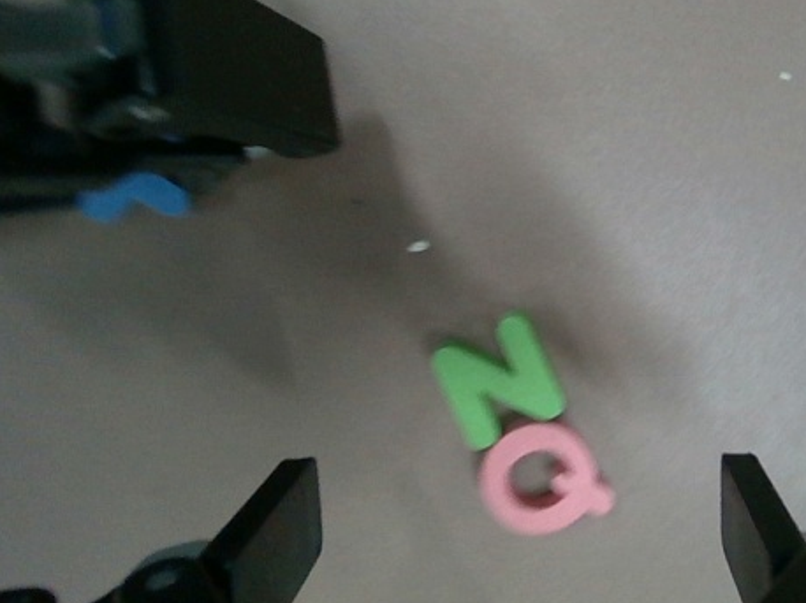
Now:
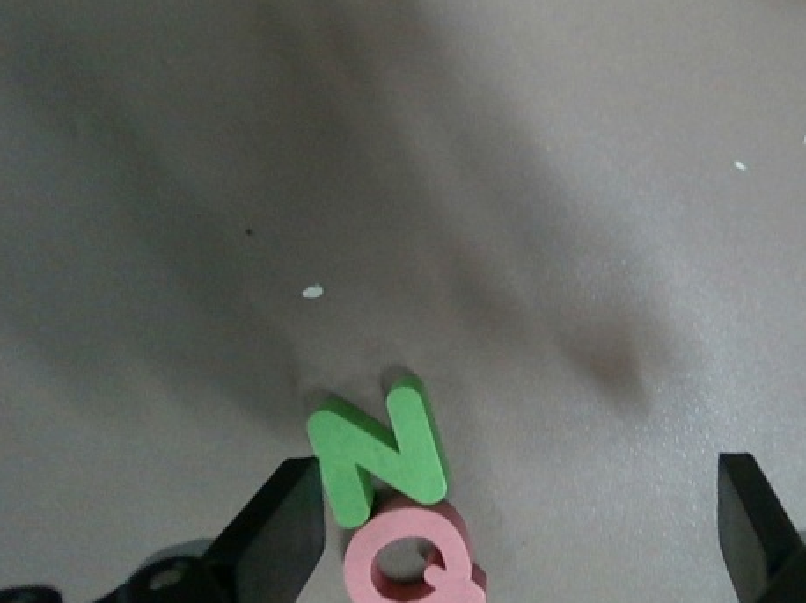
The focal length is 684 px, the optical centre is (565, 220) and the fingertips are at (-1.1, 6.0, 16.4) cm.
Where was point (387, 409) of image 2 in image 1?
[498, 341]
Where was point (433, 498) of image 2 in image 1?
[552, 414]
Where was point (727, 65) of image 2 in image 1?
out of view
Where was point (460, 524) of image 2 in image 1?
[579, 435]
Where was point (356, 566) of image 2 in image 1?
[492, 483]
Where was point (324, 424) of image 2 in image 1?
[446, 360]
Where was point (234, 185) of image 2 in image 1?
[337, 162]
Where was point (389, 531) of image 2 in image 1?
[518, 448]
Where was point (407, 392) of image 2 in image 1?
[513, 324]
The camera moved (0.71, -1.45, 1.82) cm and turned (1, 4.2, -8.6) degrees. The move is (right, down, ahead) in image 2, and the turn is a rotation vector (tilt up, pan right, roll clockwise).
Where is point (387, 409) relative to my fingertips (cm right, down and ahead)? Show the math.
Match in image 1: (498, 341)
Lens distortion: small
Without the rotation = (498, 341) rotated by (-1, -4.2, 8.6) degrees = (428, 339)
Disparity in y = 339 - 409 = -70 px
Pixels from centre = 339 - 220 = 119 px
Depth = (focal length * move down - pixels from centre * move ahead) / disparity = (684 * (-1.45) - 119 * 1.82) / (-70) = (-991.8 - 216.58) / (-70) = -1208.38 / (-70) = 17.3 cm
Right of the camera = (x - centre x) * depth / focal length = (387 - 565) * 17.3 / 684 = -4.5 cm
Down from the camera = (y - centre y) * depth / focal length = (409 - 220) * 17.3 / 684 = 4.8 cm
From the fingertips = (right, down, depth) - fingertips = (-4.5, 4.8, 17.3) - (-1.1, 6.0, 16.4) = (-3.4, -1.2, 0.9) cm
Would the fingertips close on that exact spot? maybe
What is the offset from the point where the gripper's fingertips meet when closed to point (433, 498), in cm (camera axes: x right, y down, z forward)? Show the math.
Match in image 1: (552, 414)
Lens distortion: small
Without the rotation = (552, 414) rotated by (-1, -4.2, 8.6) degrees = (472, 420)
Disparity in y = 420 - 498 = -78 px
Pixels from centre = 420 - 220 = 200 px
Depth = (focal length * move down - pixels from centre * move ahead) / disparity = (684 * (-1.45) - 200 * 1.82) / (-78) = (-991.8 - 364) / (-78) = -1355.8 / (-78) = 17.4 cm
Right of the camera = (x - centre x) * depth / focal length = (433 - 565) * 17.4 / 684 = -3.4 cm
Down from the camera = (y - centre y) * depth / focal length = (498 - 220) * 17.4 / 684 = 7.1 cm
From the fingertips = (right, down, depth) - fingertips = (-3.4, 7.1, 17.4) - (-1.1, 6.0, 16.4) = (-2.3, 1.1, 1.0) cm
Would the fingertips close on that exact spot? maybe
